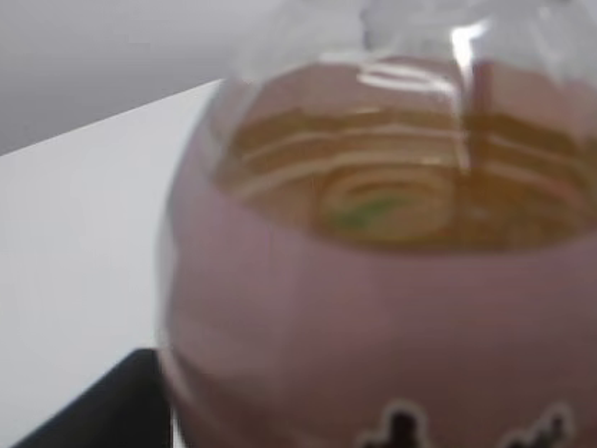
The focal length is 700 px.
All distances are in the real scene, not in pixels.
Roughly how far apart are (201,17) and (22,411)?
37.7 centimetres

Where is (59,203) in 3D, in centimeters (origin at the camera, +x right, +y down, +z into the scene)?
(-12.1, -1.1, 37.3)

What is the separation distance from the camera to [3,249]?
0.335m

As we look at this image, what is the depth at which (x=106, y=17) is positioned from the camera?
1.676 feet

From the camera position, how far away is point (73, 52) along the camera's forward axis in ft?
1.666

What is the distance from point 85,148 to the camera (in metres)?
0.427

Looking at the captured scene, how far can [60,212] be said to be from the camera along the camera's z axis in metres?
0.366

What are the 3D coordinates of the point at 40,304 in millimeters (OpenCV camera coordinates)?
(-105, 33, 303)

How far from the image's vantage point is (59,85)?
51.1 centimetres

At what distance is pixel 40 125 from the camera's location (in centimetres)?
51.2

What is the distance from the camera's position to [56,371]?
0.270 meters
